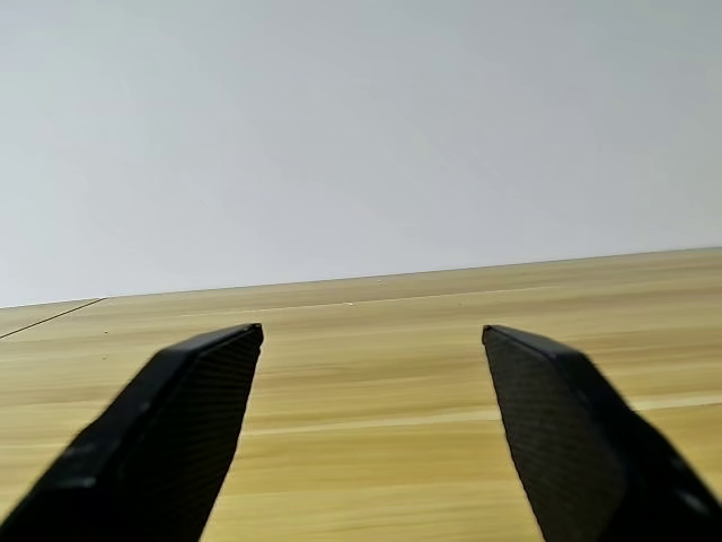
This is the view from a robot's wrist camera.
Pixel (525, 469) or pixel (313, 209): which one is farther away from the camera?

Pixel (313, 209).

What depth does the camera see pixel (200, 17) at? I need it in inches.

About 20 inches.

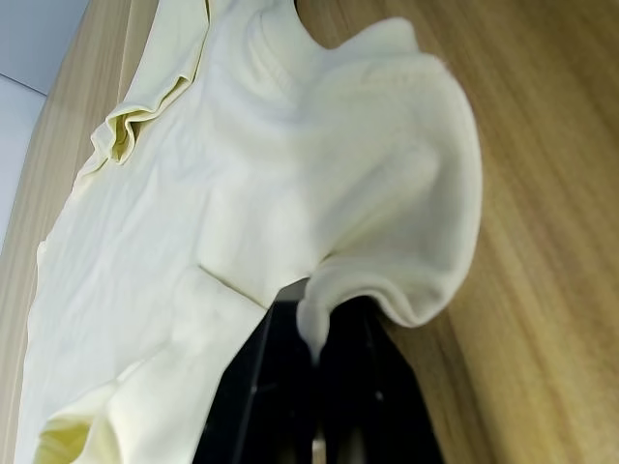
Pixel (63, 326) or pixel (527, 151): which one is farther away from the camera?

Pixel (63, 326).

What depth does the camera see pixel (408, 159) at? I need it in inches.

About 3 inches.

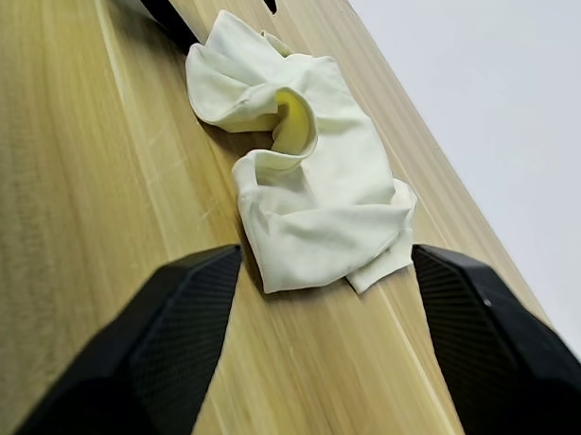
Pixel (108, 290) or pixel (311, 422): which one is farther away from the camera?

Pixel (311, 422).

What depth does the camera see pixel (572, 287) at? I need it in inches.

About 19 inches.

